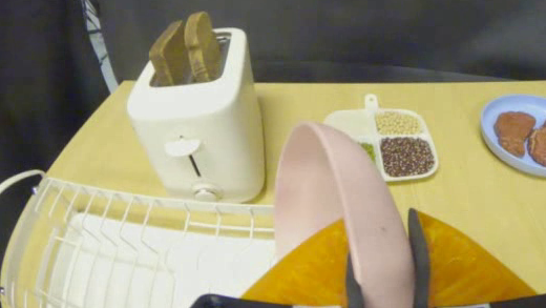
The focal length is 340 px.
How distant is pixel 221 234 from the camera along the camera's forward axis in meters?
0.393

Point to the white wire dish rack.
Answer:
[111, 268]

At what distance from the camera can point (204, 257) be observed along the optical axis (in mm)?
375

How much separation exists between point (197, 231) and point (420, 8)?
0.616 m

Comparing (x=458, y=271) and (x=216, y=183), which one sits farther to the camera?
(x=216, y=183)

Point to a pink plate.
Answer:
(331, 189)

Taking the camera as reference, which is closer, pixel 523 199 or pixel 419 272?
pixel 419 272

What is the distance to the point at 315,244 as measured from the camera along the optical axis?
12.5cm

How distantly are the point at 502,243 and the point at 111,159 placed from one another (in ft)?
1.872

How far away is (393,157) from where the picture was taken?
1.475ft

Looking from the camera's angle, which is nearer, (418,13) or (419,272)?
(419,272)

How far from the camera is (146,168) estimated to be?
50.7 cm

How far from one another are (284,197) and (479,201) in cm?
28.2

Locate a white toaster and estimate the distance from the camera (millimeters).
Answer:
(201,126), 332 millimeters

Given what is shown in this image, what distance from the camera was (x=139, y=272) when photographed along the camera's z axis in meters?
0.363

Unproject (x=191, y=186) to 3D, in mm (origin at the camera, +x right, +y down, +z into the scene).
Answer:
(-96, 46, 393)

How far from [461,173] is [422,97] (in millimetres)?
210

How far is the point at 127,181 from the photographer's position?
49.0 centimetres

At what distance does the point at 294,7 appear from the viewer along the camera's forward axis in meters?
0.649

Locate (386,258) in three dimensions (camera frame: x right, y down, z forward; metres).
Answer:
(0.032, 0.038, 0.099)
